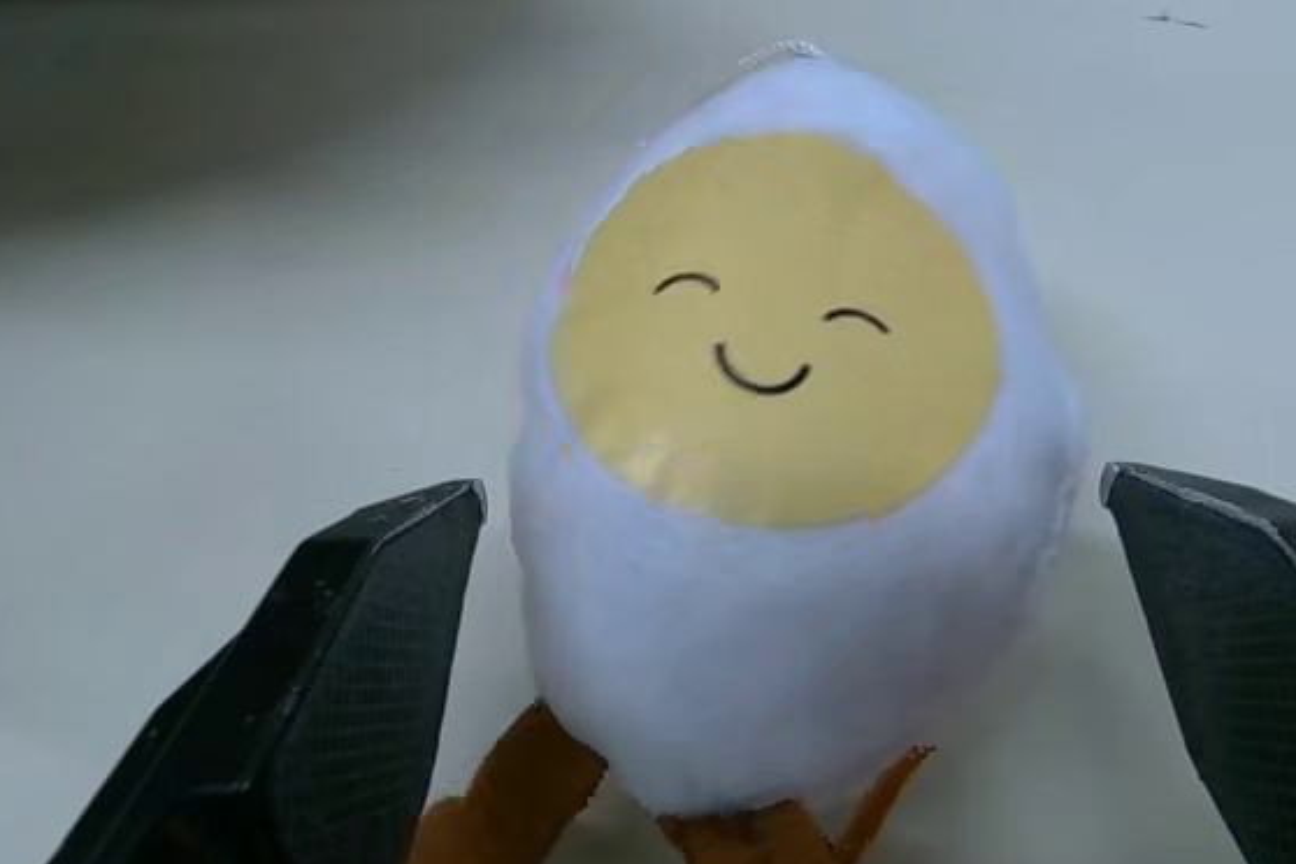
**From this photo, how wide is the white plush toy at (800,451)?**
2.5 inches

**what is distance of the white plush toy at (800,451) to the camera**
3.4 inches

